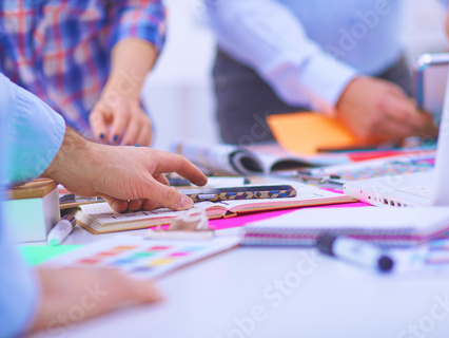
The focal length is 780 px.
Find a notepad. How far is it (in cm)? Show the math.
Pixel: (212, 210)
Opposite edges: (79, 223), (351, 198)
Size in the image = √((351 − 79)² + (223 − 198)²) = 273 px
True size ≈ 27.9 cm
Depth = focal length × true size ÷ size in the image = 780 × 27.9 ÷ 273 = 79.7 cm
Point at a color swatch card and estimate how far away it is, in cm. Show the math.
Pixel: (143, 254)
Opposite edges: (44, 264), (238, 243)
Size in the image = √((238 − 44)² + (264 − 243)²) = 195 px
True size ≈ 16.4 cm
Depth = focal length × true size ÷ size in the image = 780 × 16.4 ÷ 195 = 65.6 cm
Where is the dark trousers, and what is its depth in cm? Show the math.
Pixel: (261, 98)
Opposite edges: (217, 105), (411, 79)
Size in the image = √((411 − 217)² + (105 − 79)²) = 196 px
True size ≈ 40.8 cm
Depth = focal length × true size ÷ size in the image = 780 × 40.8 ÷ 196 = 162.4 cm
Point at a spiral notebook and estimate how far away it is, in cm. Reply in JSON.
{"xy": [354, 225], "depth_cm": 67.9}
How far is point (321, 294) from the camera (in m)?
0.59
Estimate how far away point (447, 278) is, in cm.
59.7
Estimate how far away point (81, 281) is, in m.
0.56
